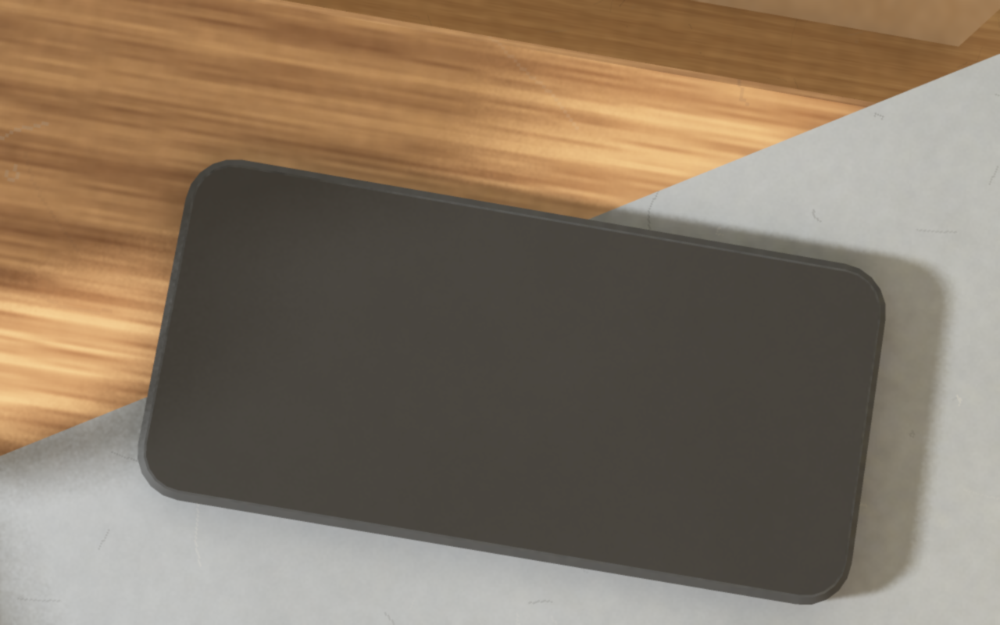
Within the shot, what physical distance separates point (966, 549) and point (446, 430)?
0.112 meters

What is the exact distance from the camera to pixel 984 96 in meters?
0.375

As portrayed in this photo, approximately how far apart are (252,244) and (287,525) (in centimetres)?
5.9

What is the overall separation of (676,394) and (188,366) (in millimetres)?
101

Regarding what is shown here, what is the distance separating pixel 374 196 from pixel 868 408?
0.112m

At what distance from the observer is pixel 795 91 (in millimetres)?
375

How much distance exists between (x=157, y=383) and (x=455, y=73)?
92 millimetres

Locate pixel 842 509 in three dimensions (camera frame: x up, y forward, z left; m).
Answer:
(-0.041, 0.354, -0.070)

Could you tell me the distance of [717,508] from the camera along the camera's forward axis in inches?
13.89

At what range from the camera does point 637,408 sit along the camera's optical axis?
35.5 centimetres

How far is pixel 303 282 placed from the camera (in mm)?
355

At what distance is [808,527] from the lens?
35.3cm

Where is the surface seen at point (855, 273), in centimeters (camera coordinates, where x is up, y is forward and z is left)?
(0.8, 36.0, -7.5)

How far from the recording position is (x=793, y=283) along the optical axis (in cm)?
35.9

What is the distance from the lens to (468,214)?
358mm

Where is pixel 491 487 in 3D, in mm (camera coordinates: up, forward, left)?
(-36, 351, 2)

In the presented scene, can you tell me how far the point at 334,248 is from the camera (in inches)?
14.03

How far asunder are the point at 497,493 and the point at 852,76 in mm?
728
